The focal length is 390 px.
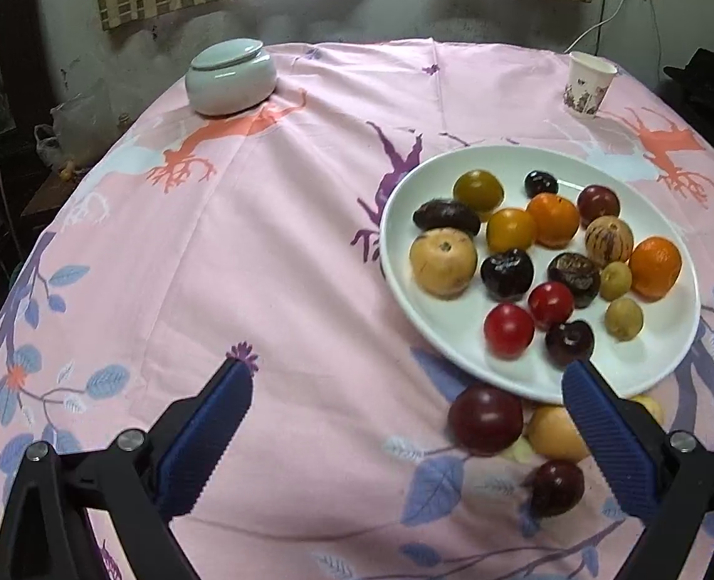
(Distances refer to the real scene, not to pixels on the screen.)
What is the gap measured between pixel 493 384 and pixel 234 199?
28.6cm

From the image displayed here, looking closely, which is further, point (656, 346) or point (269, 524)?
point (656, 346)

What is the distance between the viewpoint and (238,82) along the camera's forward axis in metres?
0.449

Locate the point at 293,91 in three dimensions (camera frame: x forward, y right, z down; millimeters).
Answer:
(497, -98, -281)

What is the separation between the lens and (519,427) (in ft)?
0.589

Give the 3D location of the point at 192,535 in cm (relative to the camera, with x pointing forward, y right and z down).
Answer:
(17.4, -9.8, 14.2)

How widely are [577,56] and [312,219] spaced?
44.0 centimetres

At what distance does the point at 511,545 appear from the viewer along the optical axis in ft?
0.526

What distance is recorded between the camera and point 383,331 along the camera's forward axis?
252 mm

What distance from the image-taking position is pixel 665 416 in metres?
0.188

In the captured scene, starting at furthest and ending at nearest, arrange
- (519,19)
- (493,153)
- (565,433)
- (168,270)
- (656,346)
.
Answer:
(519,19)
(493,153)
(168,270)
(656,346)
(565,433)

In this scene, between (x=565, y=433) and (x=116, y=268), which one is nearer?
(x=565, y=433)

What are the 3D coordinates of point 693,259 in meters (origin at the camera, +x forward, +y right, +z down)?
(0.259, 0.313, -0.019)

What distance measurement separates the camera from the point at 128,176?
39.6cm

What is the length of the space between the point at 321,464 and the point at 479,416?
0.091 metres

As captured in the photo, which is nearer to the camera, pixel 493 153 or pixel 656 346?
pixel 656 346

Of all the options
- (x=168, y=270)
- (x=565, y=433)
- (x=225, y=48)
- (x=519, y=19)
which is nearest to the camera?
(x=565, y=433)

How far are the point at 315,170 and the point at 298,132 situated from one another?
9.3cm

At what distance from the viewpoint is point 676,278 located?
0.716ft

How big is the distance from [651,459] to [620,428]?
1.4cm

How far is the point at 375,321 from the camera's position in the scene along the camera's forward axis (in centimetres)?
25.7

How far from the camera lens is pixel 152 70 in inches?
41.17

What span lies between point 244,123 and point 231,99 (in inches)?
2.01
